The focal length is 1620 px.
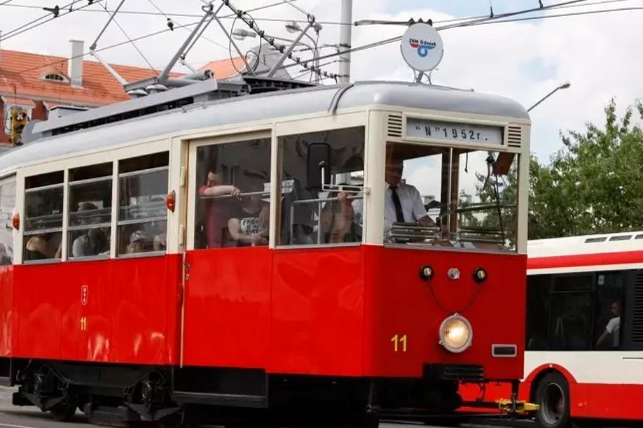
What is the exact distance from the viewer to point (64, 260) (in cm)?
1888

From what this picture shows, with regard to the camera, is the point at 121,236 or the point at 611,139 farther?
the point at 611,139

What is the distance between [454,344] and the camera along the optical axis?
14.8 m

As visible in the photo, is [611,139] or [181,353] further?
[611,139]

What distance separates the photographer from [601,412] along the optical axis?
2359cm

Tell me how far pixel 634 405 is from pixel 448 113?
9027mm

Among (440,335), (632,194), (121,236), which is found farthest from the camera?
(632,194)

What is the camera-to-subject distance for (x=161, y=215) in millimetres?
16876

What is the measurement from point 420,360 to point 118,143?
16.4 ft

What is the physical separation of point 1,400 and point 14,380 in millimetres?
8330

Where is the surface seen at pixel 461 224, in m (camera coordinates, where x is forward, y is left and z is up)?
(15.10, -1.31, -0.10)

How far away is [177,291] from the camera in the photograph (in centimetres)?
1652

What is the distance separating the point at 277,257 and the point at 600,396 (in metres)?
9.77

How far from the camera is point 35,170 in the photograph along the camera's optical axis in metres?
19.8

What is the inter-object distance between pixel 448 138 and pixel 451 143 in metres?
0.06

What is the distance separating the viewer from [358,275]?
47.4ft

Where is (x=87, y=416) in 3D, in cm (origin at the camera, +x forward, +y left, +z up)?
(1938, 280, -242)

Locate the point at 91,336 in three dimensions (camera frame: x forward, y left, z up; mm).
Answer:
(18244, 2590, -1384)

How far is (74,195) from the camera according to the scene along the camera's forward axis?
18.8 metres

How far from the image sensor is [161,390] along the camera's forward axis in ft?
55.5

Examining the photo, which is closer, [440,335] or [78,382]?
[440,335]

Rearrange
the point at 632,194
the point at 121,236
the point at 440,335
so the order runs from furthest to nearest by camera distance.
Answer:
the point at 632,194, the point at 121,236, the point at 440,335

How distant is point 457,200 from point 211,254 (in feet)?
8.60
